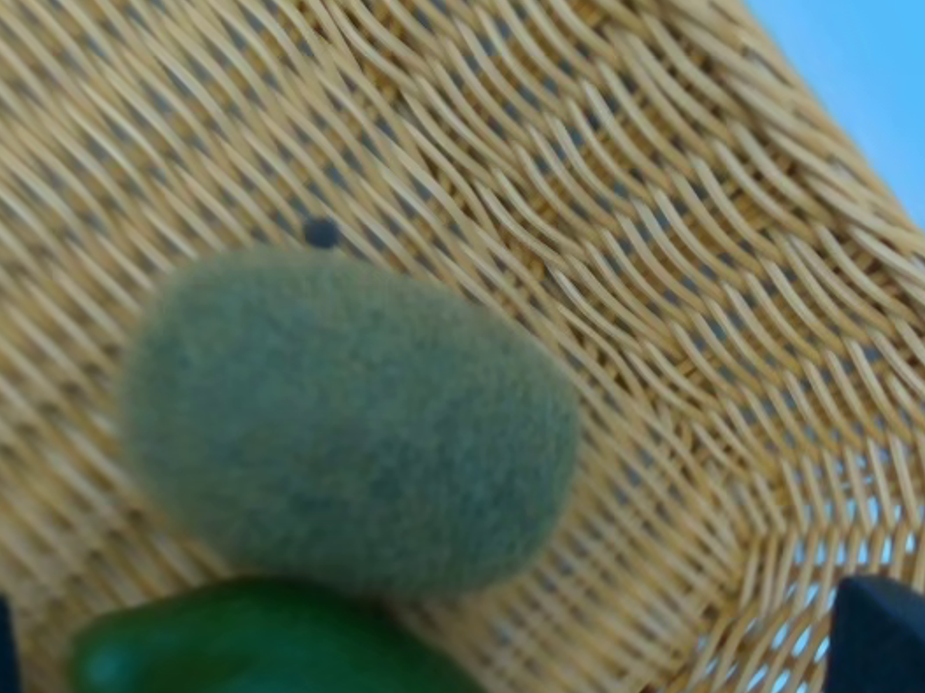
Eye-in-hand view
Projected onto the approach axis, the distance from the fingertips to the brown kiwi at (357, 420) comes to 42 mm.
